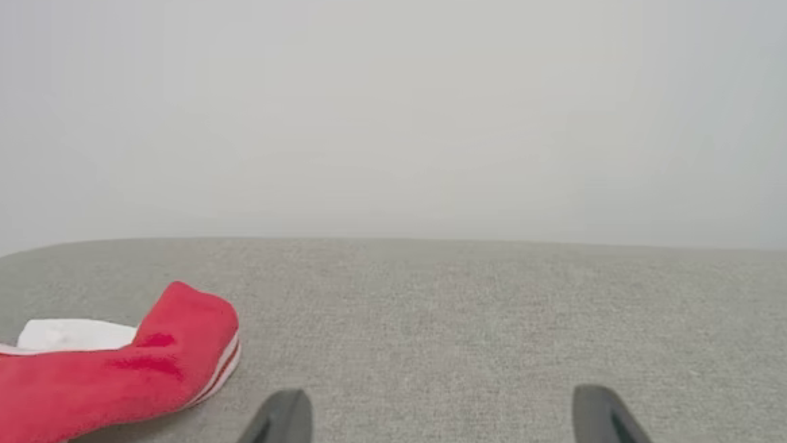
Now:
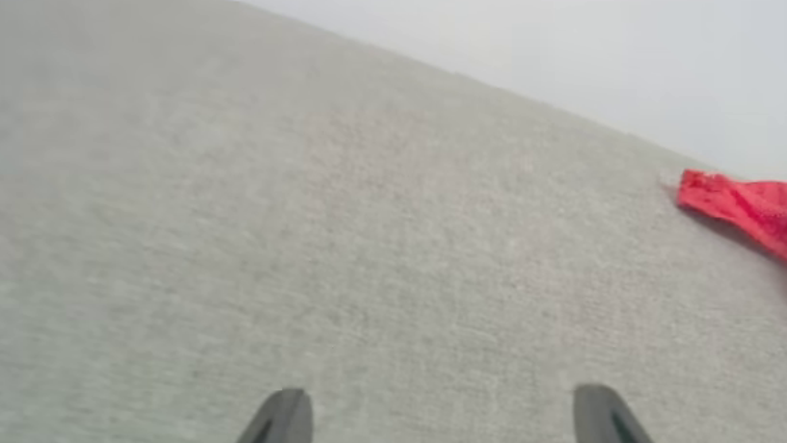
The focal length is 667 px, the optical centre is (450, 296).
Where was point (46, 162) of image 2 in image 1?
hidden
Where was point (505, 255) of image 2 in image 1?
[400, 392]
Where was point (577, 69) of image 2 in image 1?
[517, 193]
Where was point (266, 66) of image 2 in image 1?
[208, 286]
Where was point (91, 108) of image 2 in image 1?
hidden
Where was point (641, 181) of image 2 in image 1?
[547, 285]
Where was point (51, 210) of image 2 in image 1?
out of view
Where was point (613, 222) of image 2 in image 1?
[512, 332]
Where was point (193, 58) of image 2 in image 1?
[148, 298]
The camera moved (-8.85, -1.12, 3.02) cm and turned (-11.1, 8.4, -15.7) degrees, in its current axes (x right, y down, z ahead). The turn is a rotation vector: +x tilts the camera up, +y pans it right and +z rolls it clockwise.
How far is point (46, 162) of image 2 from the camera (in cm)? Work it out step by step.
In image 1: hidden, so can't triangulate
Depth by eye: about 22.8 cm
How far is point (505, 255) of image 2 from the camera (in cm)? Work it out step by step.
In image 1: (400, 392)
Lens distortion: small
Without the rotation = (400, 392) rotated by (11.1, -8.4, 15.7) degrees = (294, 233)
Disparity in x = 294 - 505 = -211 px
Pixels from centre = 294 - 450 = -156 px
Depth = (focal length * move right - pixels from centre * move ahead) / disparity = (667 * (-8.85) - (-156) * 3.02) / (-211) = (-5902.95 - (-471.12)) / (-211) = -5431.83 / (-211) = 25.7 cm
